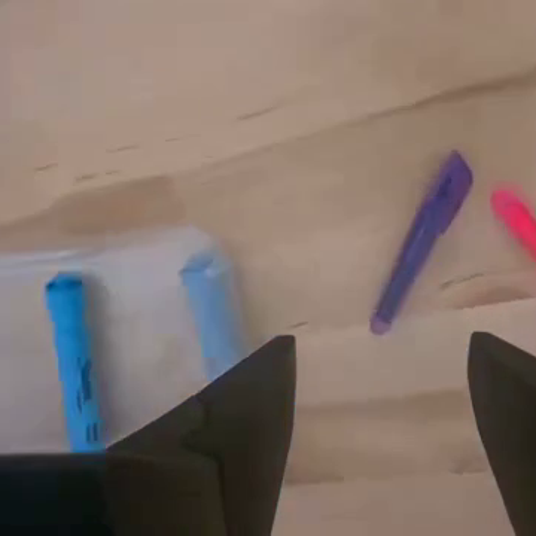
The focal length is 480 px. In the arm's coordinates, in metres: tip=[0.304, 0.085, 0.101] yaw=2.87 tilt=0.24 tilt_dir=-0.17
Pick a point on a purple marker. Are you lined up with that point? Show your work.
Purple marker: pixel (448, 192)
Going straight down, the gripper lands at: (425, 221)
Gap right in the image: about 0.008 m
Gap up in the image: about 0.013 m
Image right, in the arm's axes = (cos(yaw), sin(yaw)) = (cos(2.87), sin(2.87)) = (-0.963, 0.268)
Image up, in the arm's axes = (-sin(yaw), cos(yaw)) = (-0.268, -0.963)
Move = gap right * image right + gap up * image up = 0.008 * (-0.963, 0.268) + 0.013 * (-0.268, -0.963) = (-0.011, -0.010) m
New position = tip + move = (0.304, 0.085) + (-0.011, -0.010) = (0.293, 0.075) m
Length of the move = sqrt((-0.011)^2 + (-0.010)^2) = 0.015 m
Lined up (within 0.02 m)? 0.015 < 0.02, so yes
